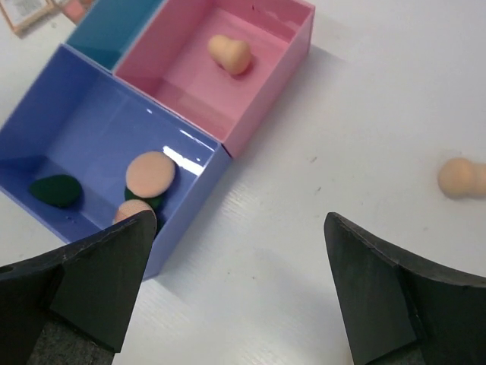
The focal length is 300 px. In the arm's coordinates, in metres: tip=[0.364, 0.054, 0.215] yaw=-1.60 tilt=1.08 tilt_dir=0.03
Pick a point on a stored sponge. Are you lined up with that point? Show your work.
Stored sponge: pixel (230, 55)
Going straight down, the gripper lands at: (264, 231)
Gap right in the image ~ -0.034 m
Gap up in the image ~ 0.198 m
Image right, in the arm's axes = (cos(yaw), sin(yaw)) = (cos(-1.60), sin(-1.60)) = (-0.029, -1.000)
Image up, in the arm's axes = (-sin(yaw), cos(yaw)) = (1.000, -0.029)
Move = gap right * image right + gap up * image up = -0.034 * (-0.029, -1.000) + 0.198 * (1.000, -0.029) = (0.199, 0.028) m
Target = tip + move = (0.364, 0.054) + (0.199, 0.028) = (0.563, 0.082) m
Length of the move = sqrt(0.199**2 + 0.028**2) = 0.201 m
Lined up (within 0.02 m)? 0.201 >= 0.02, so no
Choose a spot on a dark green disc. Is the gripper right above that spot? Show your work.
Dark green disc: pixel (55, 190)
Going straight down, the gripper lands at: (264, 231)
Gap right in the image ~ -0.246 m
Gap up in the image ~ 0.048 m
Image right, in the arm's axes = (cos(yaw), sin(yaw)) = (cos(-1.60), sin(-1.60)) = (-0.029, -1.000)
Image up, in the arm's axes = (-sin(yaw), cos(yaw)) = (1.000, -0.029)
Move = gap right * image right + gap up * image up = -0.246 * (-0.029, -1.000) + 0.048 * (1.000, -0.029) = (0.055, 0.245) m
Target = tip + move = (0.364, 0.054) + (0.055, 0.245) = (0.419, 0.299) m
Length of the move = sqrt(0.055**2 + 0.245**2) = 0.251 m
Lined up (within 0.02 m)? 0.251 >= 0.02, so no
